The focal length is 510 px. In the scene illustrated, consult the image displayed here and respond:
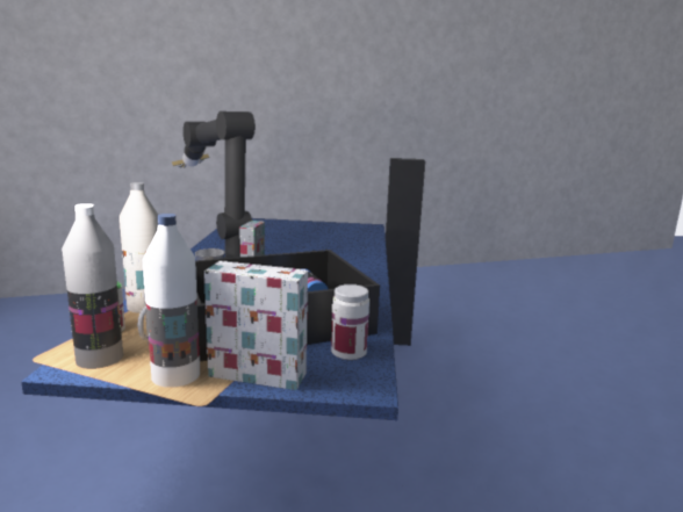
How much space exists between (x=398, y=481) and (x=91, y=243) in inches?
52.86

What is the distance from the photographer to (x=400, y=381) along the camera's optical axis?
7.947 feet

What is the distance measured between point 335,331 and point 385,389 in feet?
0.54

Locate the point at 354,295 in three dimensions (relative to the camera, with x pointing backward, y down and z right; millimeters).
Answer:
(-1021, 79, 27)

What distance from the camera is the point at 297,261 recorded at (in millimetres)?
1373

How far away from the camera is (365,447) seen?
1.95 m

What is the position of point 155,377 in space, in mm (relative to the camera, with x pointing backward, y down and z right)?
(-941, 224, -342)

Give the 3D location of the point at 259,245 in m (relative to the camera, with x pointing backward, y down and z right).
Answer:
(-1.435, -0.029, -0.230)

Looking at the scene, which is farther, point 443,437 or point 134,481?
point 443,437

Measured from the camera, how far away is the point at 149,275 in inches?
34.71

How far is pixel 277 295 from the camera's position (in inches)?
35.32

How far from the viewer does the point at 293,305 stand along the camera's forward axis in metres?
0.90

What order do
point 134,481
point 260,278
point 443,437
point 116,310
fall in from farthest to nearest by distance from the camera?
point 443,437 > point 134,481 > point 116,310 > point 260,278

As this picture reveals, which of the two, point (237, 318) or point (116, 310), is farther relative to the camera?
point (116, 310)

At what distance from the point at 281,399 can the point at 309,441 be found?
3.767 feet

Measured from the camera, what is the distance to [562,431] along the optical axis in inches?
82.54

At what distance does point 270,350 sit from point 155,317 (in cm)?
21.0

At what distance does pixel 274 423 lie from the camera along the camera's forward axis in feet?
6.80

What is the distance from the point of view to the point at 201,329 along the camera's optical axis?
1.01m

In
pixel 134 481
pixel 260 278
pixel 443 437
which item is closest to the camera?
pixel 260 278

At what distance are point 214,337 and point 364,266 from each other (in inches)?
31.33

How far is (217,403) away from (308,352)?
231mm

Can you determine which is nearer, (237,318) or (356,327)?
(237,318)
